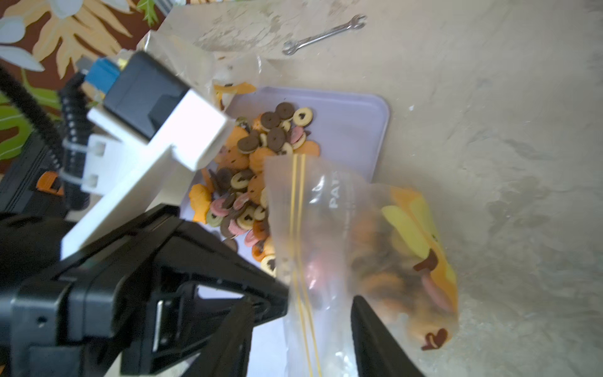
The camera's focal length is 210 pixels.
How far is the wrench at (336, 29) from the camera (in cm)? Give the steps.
Actual size ≈ 15.5 cm
Edge pixels: (282, 50), (366, 18)
Apparent size = √((366 − 282)² + (50 − 18)²) = 90 px
Distance = focal length × actual size / apparent size = 210 × 15.5 / 90 = 36.2 cm
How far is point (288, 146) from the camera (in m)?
0.30
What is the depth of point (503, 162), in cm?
23.1
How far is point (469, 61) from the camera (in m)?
0.28
